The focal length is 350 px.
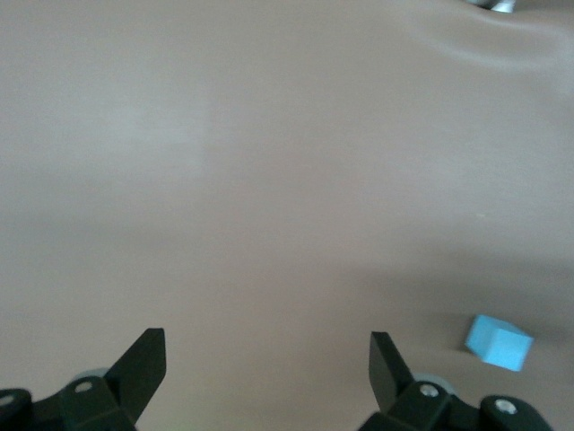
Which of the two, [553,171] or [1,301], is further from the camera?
[1,301]

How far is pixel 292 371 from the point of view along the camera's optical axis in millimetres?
631

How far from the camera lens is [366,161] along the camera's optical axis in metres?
0.583

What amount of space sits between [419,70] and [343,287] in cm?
38.3

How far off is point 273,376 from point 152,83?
556mm

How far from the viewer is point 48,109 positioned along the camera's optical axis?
59.1 cm

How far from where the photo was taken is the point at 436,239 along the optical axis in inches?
23.37

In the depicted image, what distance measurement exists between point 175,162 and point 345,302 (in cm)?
38.2

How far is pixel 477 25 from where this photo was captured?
1.802 feet

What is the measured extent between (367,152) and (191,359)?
19.10 inches

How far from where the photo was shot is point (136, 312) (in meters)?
0.628

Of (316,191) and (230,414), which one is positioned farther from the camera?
(230,414)

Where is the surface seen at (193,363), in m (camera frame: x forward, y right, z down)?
(0.636, -0.177, 0.264)

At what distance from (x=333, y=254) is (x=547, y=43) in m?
0.480

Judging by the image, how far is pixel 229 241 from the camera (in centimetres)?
60.7

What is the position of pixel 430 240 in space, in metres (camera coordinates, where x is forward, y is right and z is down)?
(0.594, 0.240, 0.036)

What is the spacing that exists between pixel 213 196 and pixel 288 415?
42.5 centimetres

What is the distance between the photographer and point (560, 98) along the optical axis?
559 mm

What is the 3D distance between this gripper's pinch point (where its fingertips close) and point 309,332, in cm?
48.0

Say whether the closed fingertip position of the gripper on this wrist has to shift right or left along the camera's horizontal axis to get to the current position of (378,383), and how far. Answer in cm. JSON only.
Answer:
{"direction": "right", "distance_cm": 4.5}

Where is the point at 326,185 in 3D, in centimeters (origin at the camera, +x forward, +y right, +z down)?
(59.0, 6.3, -5.7)

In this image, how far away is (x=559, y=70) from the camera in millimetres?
554

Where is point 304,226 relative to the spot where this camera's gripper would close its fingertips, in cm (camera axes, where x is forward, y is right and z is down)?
(43.5, 3.6, -5.0)

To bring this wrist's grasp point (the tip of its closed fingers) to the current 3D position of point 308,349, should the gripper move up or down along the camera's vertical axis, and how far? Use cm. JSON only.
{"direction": "down", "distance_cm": 17.2}
